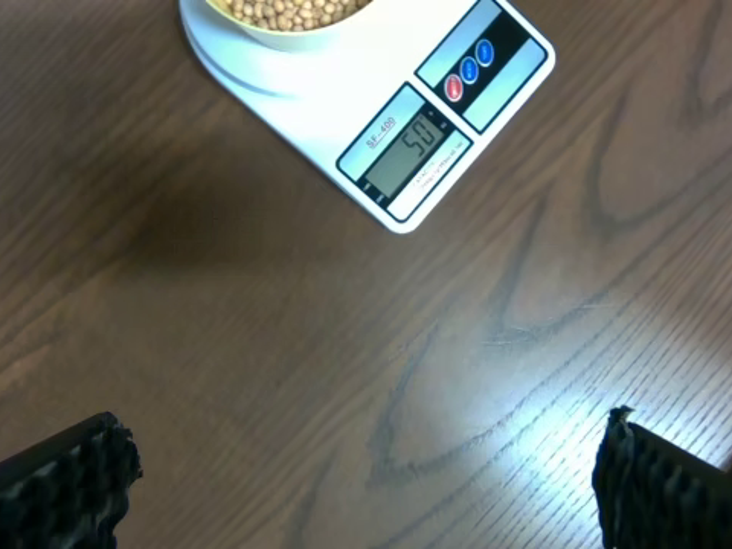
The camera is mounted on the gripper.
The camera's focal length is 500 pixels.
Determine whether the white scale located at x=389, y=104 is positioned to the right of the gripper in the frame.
yes

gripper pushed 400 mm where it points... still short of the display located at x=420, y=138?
no

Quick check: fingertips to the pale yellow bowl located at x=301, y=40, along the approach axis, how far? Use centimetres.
20.5 cm

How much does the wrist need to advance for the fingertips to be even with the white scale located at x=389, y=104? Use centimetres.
24.0 cm

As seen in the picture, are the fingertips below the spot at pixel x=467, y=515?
no

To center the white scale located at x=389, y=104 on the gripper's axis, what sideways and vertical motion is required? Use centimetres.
right by 1.3 cm and up by 3.4 cm

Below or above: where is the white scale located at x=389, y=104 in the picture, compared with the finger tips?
above

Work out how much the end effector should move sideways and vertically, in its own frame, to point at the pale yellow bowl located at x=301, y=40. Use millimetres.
left by 33 mm and up by 69 mm

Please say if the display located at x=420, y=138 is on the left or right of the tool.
right

